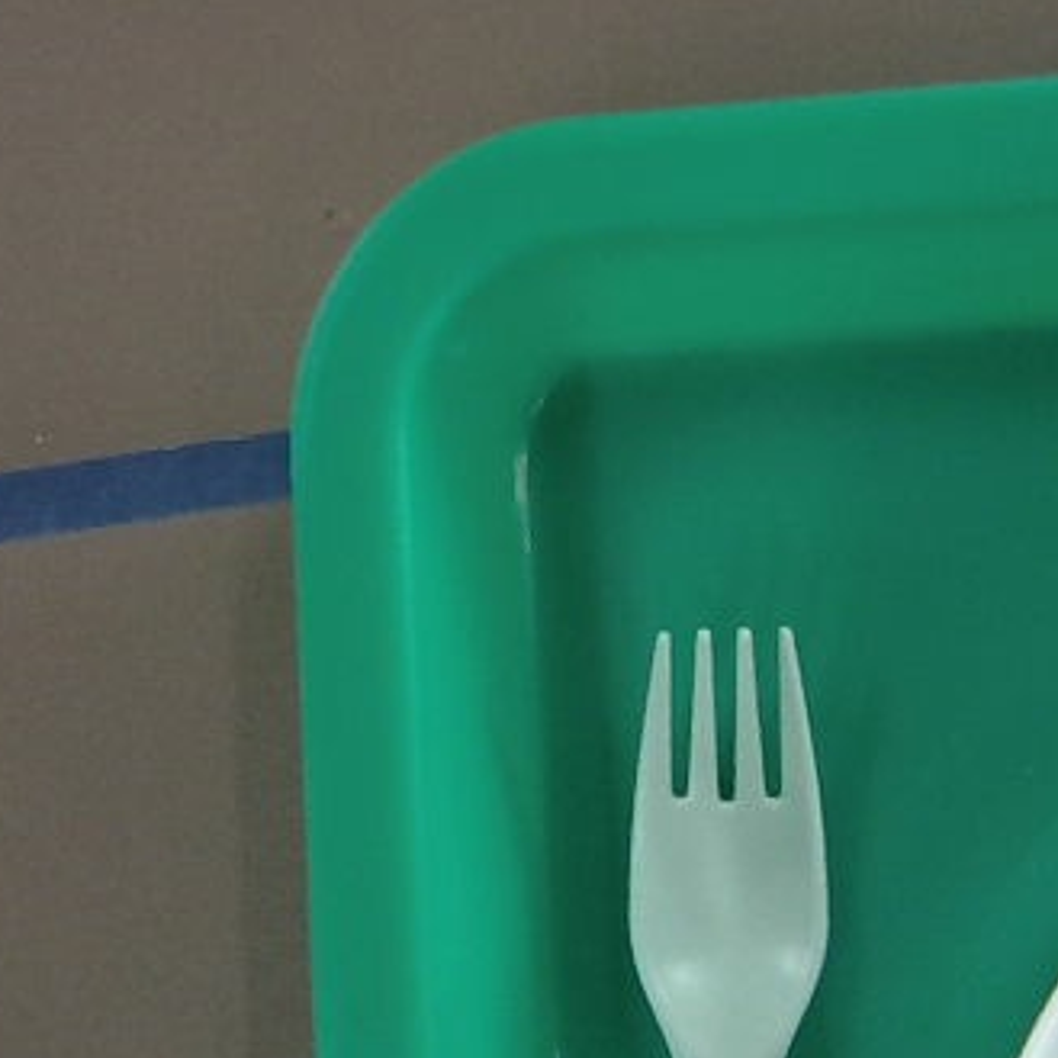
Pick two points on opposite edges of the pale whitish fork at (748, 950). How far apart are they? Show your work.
True size ~ 2.5 cm
Edges: (631, 950), (824, 950)
Apparent size = 824 - 631 = 193 px
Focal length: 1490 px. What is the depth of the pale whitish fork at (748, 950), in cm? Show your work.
Depth = focal length * true size / apparent size = 1490 * 2.5 / 193 = 19.3 cm
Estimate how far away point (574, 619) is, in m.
0.21
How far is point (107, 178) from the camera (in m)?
0.22
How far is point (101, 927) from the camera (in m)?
0.22
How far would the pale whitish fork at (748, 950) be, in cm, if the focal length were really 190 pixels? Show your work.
Depth = focal length * true size / apparent size = 190 * 2.5 / 193 = 2.5 cm
